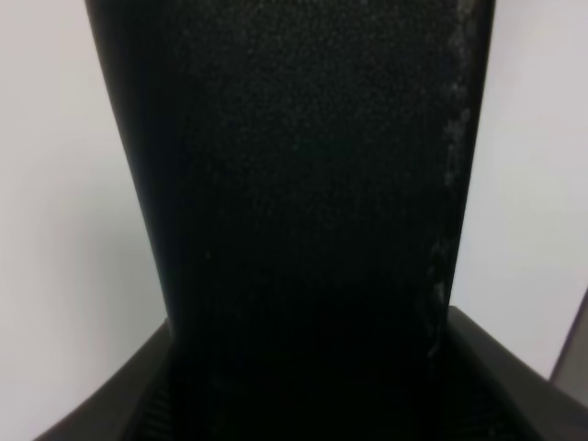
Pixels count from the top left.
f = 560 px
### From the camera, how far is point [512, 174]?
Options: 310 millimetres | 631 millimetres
310 millimetres

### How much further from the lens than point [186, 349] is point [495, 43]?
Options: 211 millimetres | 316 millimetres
211 millimetres

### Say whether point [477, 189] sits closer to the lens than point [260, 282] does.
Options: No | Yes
No

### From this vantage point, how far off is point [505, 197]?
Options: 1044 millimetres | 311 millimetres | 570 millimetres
311 millimetres

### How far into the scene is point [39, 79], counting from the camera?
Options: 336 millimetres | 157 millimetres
336 millimetres

